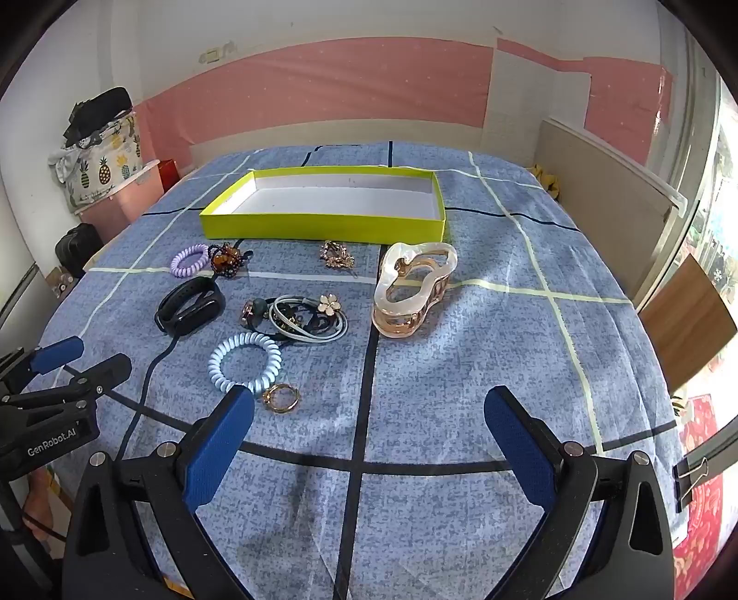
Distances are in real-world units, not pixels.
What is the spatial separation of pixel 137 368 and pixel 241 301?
0.111m

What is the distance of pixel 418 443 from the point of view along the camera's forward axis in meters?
0.148

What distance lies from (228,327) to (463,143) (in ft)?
4.798

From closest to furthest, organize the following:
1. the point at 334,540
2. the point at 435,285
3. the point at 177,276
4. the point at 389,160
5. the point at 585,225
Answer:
the point at 334,540
the point at 435,285
the point at 177,276
the point at 389,160
the point at 585,225

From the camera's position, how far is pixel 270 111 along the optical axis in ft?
3.919

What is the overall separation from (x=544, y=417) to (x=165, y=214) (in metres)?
0.564

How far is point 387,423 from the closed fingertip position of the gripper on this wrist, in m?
0.043

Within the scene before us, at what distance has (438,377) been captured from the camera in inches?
7.05

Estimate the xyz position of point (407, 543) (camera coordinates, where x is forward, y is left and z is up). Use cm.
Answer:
(10.7, -2.0, -11.8)

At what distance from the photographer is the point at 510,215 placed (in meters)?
0.339

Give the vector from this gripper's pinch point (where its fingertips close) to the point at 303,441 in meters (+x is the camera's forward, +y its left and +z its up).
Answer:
(0.019, 0.038, -0.039)

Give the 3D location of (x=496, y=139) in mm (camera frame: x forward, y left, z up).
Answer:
(1145, -662, 872)

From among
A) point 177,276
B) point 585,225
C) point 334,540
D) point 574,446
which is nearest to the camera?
point 574,446

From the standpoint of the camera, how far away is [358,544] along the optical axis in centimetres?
10.7

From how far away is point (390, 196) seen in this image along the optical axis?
14.24 inches

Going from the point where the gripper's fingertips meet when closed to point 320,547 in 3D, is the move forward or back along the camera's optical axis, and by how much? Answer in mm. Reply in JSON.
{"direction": "back", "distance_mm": 25}

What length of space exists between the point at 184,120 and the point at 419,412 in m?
2.010

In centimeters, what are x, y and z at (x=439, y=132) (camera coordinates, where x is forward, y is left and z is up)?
(119.6, -36.4, 89.8)

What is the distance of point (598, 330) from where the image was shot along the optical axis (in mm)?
204

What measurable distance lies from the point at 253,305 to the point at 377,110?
138.4 centimetres

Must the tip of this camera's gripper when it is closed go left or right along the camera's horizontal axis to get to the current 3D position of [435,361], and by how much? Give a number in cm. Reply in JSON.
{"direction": "right", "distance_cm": 4.6}

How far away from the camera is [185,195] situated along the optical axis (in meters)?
0.424

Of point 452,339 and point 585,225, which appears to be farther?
point 585,225

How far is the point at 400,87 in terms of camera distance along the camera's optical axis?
1056 millimetres

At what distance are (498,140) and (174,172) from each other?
1.865 meters

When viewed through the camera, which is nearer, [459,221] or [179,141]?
[459,221]
